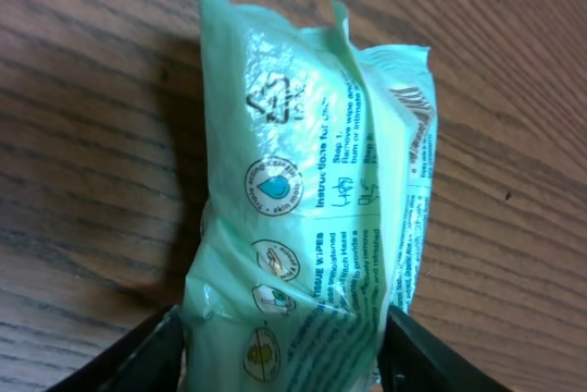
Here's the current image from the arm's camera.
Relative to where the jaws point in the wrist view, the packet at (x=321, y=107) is 2.2 inches up.
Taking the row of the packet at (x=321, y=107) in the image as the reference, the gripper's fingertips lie below it.
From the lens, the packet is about 3.0 inches away.
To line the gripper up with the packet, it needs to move 0.4 inches right.
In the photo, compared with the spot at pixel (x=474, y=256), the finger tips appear lower.
